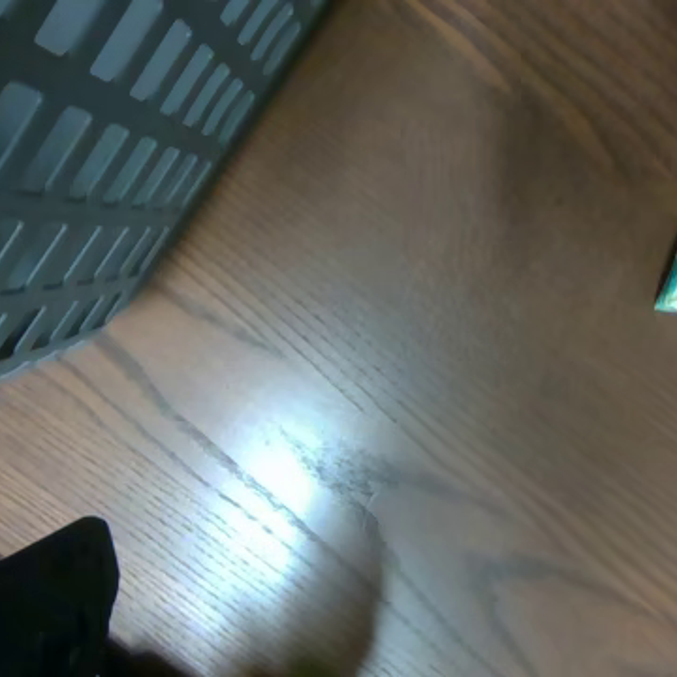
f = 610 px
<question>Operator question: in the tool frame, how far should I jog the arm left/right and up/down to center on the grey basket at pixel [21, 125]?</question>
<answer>3.8 inches left, 2.1 inches up</answer>
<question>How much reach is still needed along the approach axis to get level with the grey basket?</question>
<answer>3.5 inches</answer>
